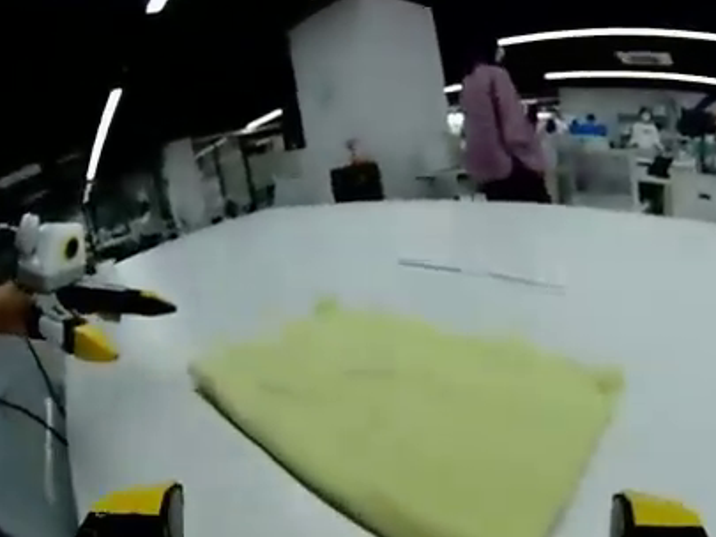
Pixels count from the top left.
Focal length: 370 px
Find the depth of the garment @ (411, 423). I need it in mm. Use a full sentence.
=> The camera's distance to the garment @ (411, 423) comes out to 250 mm.
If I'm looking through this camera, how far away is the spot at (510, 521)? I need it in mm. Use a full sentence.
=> The spot at (510, 521) lies at roughly 150 mm from the camera.
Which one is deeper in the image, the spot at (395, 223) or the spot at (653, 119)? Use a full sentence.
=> For the spot at (653, 119) versus the spot at (395, 223), the deeper object is the spot at (653, 119).
